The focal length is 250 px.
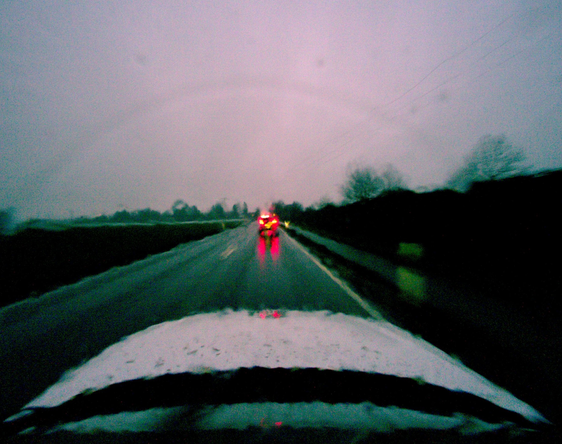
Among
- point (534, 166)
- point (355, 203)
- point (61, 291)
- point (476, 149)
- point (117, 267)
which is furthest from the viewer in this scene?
point (476, 149)

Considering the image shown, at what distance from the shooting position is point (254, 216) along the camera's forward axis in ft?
71.0

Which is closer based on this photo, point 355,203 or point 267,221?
point 267,221

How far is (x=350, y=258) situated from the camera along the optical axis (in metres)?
9.25

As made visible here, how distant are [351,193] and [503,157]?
1642 cm

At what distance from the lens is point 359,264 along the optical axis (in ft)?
26.8

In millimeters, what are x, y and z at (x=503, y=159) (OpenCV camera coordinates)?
(23600, -6542, 28052)

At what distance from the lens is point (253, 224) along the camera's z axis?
21476mm

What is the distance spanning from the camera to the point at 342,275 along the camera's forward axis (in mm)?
6907

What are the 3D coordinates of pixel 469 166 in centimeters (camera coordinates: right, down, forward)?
(2054, -595, 2847)

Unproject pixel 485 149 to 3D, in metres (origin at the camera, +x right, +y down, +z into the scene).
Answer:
(22.67, -7.97, 29.13)

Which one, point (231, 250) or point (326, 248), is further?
point (326, 248)

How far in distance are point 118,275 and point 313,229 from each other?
26.5 m

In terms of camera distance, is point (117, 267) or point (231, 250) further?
point (231, 250)

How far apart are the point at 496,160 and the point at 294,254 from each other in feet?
99.9

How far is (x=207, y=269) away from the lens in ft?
24.3

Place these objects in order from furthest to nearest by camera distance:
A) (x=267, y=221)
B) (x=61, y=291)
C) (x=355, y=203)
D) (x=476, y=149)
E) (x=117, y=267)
(x=476, y=149)
(x=355, y=203)
(x=267, y=221)
(x=117, y=267)
(x=61, y=291)

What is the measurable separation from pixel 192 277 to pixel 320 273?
3408 millimetres

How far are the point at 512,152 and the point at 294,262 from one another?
3224 cm

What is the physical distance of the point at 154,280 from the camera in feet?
20.7

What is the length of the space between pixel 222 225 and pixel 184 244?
17.4 metres

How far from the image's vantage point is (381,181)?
3244 centimetres

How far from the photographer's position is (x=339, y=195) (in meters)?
28.0
